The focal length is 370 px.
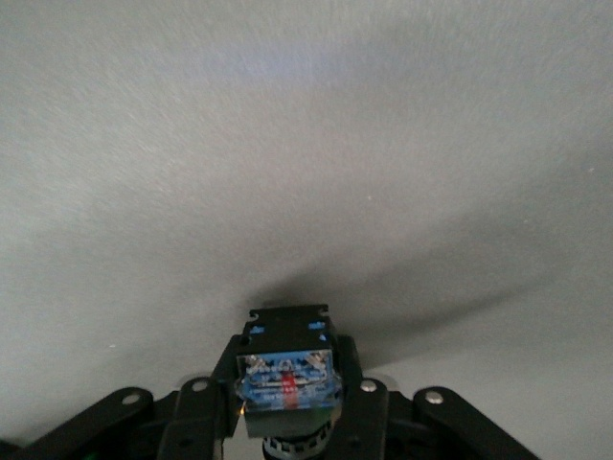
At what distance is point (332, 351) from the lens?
5.24 inches

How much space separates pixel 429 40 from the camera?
12.0 centimetres

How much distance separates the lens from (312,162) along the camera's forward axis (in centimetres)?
13.5

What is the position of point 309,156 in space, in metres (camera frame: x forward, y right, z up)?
(0.135, 0.000, 0.027)

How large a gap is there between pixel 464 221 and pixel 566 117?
48 mm

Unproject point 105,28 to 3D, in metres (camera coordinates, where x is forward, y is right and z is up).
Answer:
(0.124, -0.069, 0.069)

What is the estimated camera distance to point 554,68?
0.396 ft

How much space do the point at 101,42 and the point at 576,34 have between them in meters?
0.156

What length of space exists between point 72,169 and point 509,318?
0.183 m

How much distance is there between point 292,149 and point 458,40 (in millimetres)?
65

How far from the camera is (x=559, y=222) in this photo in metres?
0.137

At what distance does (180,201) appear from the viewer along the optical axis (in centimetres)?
14.3

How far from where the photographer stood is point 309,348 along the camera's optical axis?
0.130 meters

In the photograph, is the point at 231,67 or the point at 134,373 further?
the point at 134,373

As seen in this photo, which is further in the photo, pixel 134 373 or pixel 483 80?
pixel 134 373

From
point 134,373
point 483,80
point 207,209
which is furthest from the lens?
point 134,373

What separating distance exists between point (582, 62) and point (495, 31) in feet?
0.101

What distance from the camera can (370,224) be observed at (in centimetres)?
14.2

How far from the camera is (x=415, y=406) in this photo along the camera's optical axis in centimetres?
10.8

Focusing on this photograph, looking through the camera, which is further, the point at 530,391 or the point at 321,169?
the point at 530,391

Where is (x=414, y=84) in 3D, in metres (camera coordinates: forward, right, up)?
(0.125, 0.035, 0.050)

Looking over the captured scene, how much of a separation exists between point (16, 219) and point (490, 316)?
0.649 feet

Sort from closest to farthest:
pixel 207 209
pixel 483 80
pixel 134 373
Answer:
pixel 483 80, pixel 207 209, pixel 134 373
